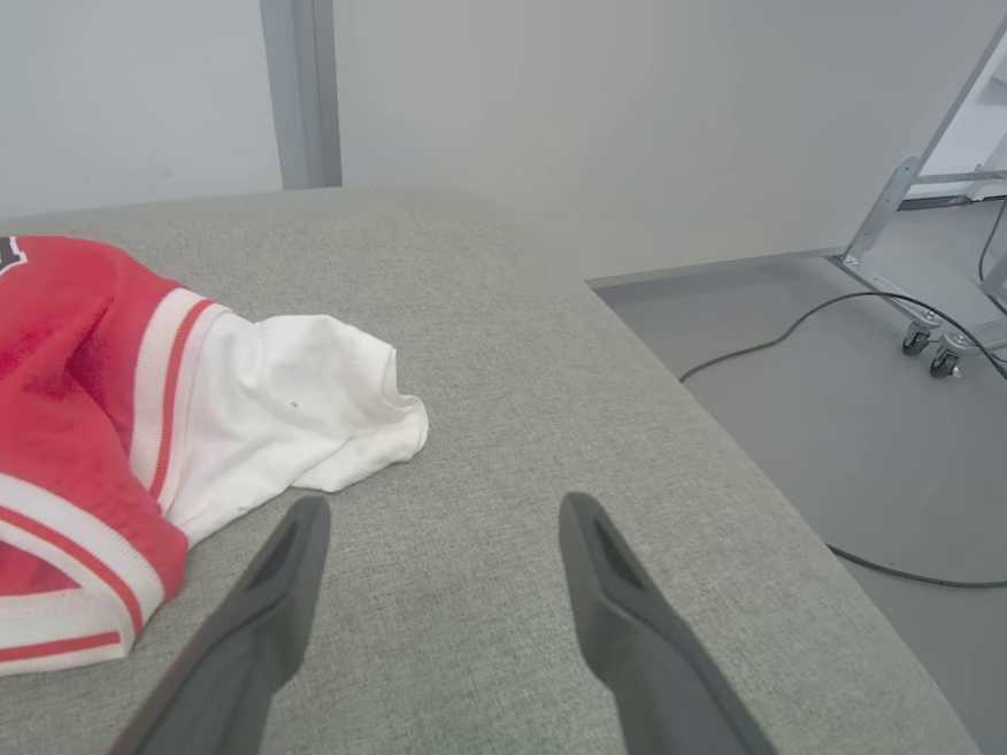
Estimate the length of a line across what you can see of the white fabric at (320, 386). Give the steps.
Actual span ≈ 7.2 cm
Edges: (187, 437), (395, 359)
Span in pixels = √((395 − 187)² + (437 − 359)²) = 222 px
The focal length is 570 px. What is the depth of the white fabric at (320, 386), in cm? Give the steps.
Depth = focal length × actual span ÷ span in pixels = 570 × 7.2 ÷ 222 = 18.5 cm
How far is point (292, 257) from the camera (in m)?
0.297
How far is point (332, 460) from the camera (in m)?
0.195
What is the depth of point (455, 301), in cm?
28.4
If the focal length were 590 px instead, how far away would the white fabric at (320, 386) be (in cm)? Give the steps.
Depth = focal length × actual span ÷ span in pixels = 590 × 7.2 ÷ 222 = 19.1 cm
